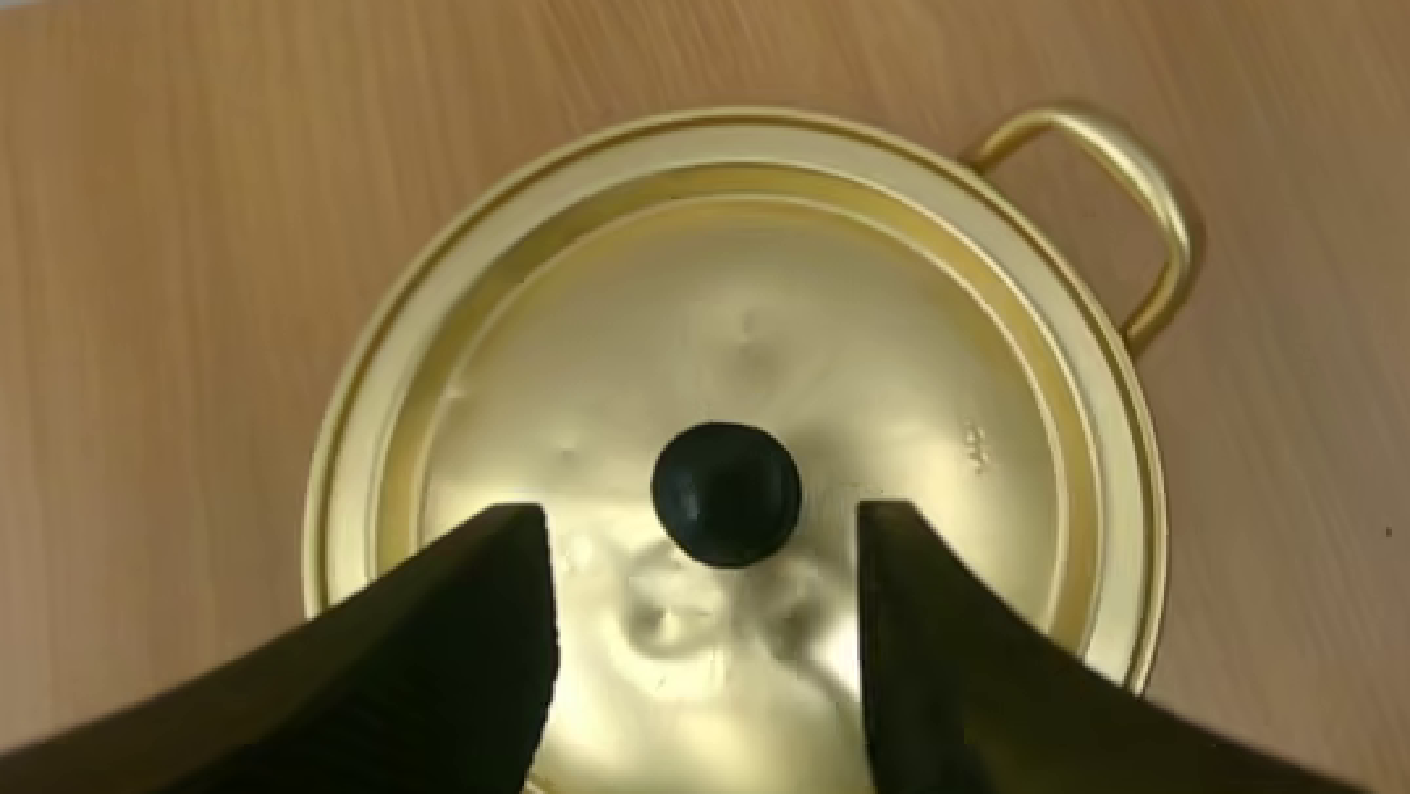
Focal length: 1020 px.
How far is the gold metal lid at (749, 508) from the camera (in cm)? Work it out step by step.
True size ≈ 17.4 cm
Edge pixels: (310, 508), (1162, 508)
Size in the image = 1162 − 310 = 852 px
Depth = focal length × true size ÷ size in the image = 1020 × 17.4 ÷ 852 = 20.8 cm
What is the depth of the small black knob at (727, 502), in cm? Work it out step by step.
True size ≈ 2.7 cm
Edge pixels: (727, 423), (727, 567)
Size in the image = 567 − 423 = 144 px
Depth = focal length × true size ÷ size in the image = 1020 × 2.7 ÷ 144 = 19.1 cm
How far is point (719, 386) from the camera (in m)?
0.213
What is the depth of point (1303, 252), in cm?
28.7
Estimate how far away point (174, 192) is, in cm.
29.9
